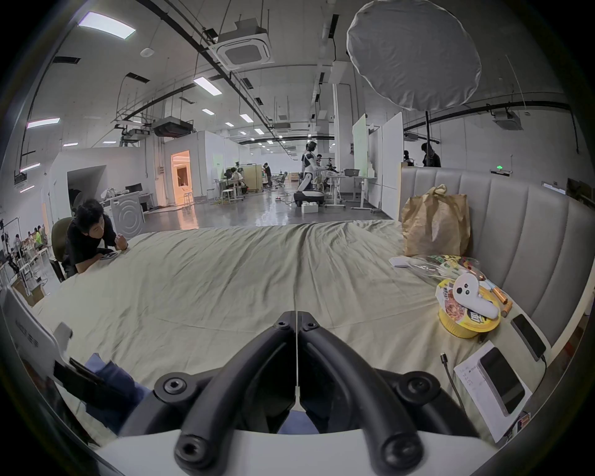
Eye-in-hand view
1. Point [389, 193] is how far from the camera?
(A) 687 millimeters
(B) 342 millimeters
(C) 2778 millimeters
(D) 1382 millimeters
(C) 2778 millimeters
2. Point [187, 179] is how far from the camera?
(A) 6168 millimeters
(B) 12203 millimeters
(A) 6168 millimeters
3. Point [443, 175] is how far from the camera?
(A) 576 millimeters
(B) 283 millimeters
(A) 576 millimeters
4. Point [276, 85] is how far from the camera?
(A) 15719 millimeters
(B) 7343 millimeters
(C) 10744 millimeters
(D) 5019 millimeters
(D) 5019 millimeters
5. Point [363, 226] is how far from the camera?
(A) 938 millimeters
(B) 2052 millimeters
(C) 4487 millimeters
(A) 938 millimeters
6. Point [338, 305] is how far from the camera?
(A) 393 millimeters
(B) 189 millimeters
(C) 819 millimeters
(A) 393 millimeters
